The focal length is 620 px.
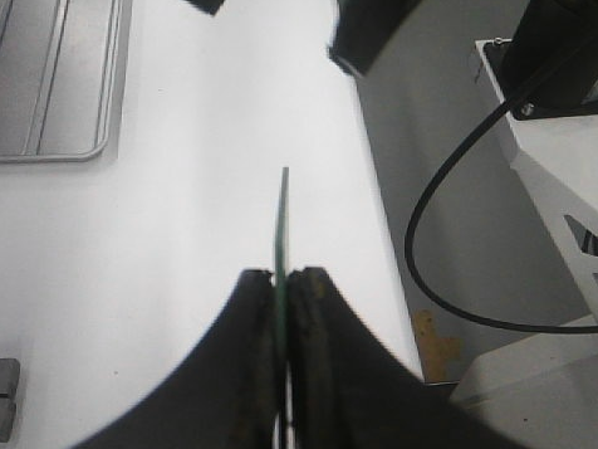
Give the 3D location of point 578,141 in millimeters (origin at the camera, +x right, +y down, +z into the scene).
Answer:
(203, -61, 457)

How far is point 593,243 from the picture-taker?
504 mm

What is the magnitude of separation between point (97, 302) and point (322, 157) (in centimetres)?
17.6

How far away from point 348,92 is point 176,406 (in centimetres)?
41.7

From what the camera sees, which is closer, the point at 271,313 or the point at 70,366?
the point at 271,313

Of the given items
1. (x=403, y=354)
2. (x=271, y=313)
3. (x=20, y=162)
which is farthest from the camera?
(x=20, y=162)

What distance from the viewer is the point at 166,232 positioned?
388 mm

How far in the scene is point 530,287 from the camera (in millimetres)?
1190

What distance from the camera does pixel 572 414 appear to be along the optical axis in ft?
2.142

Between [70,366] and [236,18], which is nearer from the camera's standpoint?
[70,366]

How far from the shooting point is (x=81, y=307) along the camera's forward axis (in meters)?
0.354

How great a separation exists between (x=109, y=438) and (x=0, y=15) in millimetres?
493

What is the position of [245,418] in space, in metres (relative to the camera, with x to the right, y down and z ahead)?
(-0.006, 0.020, 0.068)

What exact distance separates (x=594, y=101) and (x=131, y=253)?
34.3 centimetres

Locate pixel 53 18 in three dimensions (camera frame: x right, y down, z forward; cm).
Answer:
(-19.4, -16.2, 47.5)

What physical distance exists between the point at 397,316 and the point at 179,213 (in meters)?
0.150

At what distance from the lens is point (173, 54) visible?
1.543ft

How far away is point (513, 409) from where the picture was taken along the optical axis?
0.751 meters

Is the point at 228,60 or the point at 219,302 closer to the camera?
the point at 219,302

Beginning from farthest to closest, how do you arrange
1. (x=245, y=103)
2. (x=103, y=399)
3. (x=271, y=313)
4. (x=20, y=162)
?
1. (x=245, y=103)
2. (x=20, y=162)
3. (x=103, y=399)
4. (x=271, y=313)

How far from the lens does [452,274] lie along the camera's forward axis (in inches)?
47.11

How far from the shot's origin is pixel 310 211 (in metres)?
0.405

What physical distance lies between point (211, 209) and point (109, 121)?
10.2cm
